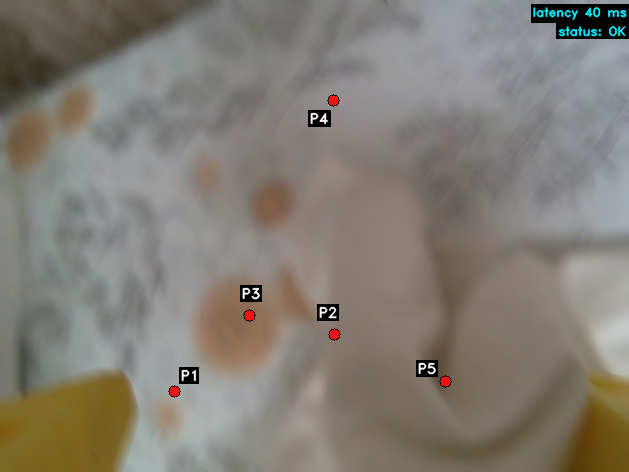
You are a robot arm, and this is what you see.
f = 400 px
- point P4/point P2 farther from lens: Point P4
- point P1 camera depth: 17.7 cm
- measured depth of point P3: 16.7 cm
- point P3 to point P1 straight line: 5.1 cm
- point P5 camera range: 12.0 cm
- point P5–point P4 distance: 11.3 cm
